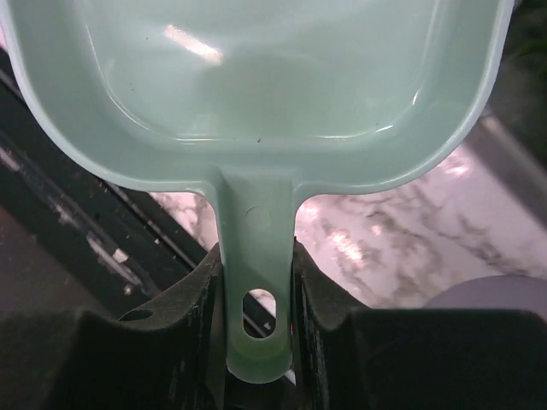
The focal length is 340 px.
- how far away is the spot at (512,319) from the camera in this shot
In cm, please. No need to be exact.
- 3 cm
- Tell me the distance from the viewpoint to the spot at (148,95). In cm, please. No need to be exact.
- 12 cm
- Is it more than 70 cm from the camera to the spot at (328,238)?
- no
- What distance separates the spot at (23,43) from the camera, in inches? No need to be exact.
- 4 in
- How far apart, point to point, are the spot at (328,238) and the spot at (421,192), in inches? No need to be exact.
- 4 in
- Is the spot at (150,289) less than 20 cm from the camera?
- no
